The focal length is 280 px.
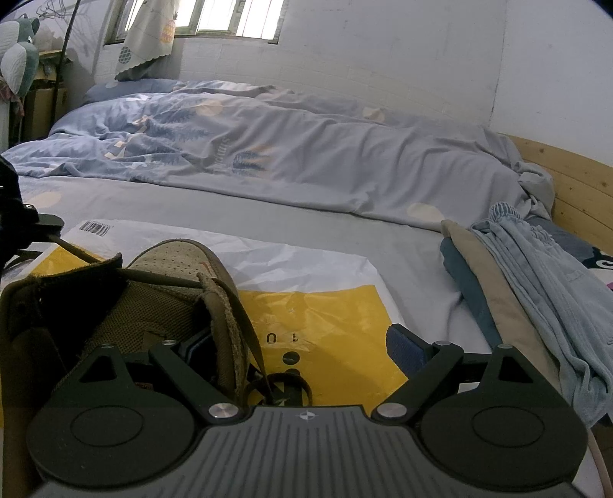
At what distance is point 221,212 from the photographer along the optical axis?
43.9 cm

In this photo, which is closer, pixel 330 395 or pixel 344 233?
pixel 330 395

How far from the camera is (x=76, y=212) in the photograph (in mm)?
331

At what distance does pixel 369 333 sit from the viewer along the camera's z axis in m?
0.211

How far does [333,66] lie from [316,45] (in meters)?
0.136

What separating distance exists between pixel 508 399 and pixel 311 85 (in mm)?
1337

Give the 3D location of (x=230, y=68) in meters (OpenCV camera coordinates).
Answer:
(-0.344, -0.870, 1.058)

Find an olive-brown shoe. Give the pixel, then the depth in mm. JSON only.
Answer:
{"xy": [165, 291], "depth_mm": 146}

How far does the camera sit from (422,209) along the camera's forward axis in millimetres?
686

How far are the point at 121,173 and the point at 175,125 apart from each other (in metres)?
0.280

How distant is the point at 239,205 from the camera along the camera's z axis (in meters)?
0.486

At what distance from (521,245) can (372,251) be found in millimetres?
225

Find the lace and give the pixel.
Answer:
(73,249)

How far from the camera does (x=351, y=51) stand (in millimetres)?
1050

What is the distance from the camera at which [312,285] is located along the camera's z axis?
0.271 meters

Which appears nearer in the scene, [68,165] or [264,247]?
[264,247]

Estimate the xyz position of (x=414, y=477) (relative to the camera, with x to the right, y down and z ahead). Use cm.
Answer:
(1.9, 3.7, 3.6)

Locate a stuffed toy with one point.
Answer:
(19,58)

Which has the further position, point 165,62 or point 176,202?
point 165,62

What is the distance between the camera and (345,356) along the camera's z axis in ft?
0.639

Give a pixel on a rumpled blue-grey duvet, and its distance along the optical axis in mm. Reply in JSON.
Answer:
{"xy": [287, 153], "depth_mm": 717}
